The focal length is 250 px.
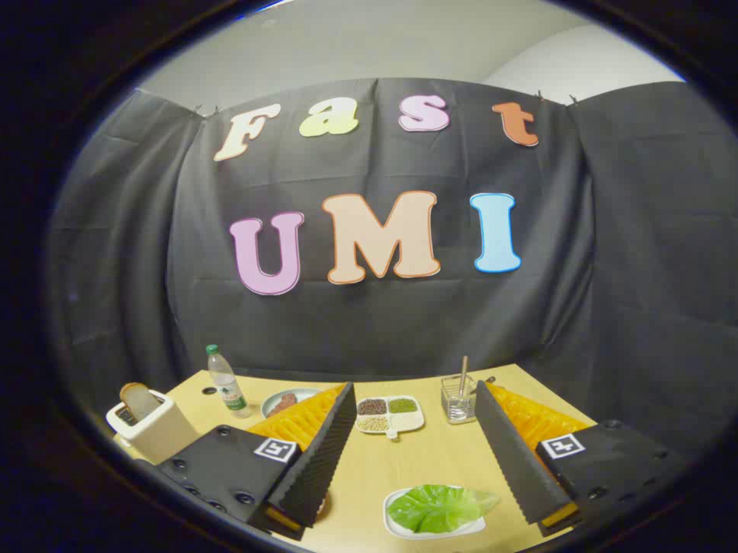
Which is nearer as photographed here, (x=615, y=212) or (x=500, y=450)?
(x=500, y=450)

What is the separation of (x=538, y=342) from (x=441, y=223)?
59.9 centimetres

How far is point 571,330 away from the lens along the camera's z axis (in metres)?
0.684

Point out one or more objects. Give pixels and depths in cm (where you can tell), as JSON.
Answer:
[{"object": "small white tray", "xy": [394, 527]}, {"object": "clear water bottle", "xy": [225, 382]}, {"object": "round plate", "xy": [270, 401], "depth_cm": 57.7}, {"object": "white toaster", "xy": [154, 430]}, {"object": "green leaf", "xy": [440, 507]}]

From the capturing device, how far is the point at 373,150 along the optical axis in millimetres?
765

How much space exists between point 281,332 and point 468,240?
729mm

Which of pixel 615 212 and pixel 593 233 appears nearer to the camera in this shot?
pixel 615 212

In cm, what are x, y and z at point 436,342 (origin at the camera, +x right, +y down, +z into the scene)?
(21.8, 25.5, 79.1)

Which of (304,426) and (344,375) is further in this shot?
(344,375)

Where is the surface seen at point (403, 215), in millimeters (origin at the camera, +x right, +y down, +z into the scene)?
(104, -222, 770)

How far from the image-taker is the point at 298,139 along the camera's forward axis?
0.793 meters

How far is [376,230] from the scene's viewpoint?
2.570 ft

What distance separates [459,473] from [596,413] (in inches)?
30.14

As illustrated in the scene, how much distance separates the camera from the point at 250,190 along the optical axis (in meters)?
0.819

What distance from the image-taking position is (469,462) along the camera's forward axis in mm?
317

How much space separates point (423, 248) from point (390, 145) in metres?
0.430

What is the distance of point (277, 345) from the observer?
845 millimetres

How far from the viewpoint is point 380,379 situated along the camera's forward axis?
2.680 feet
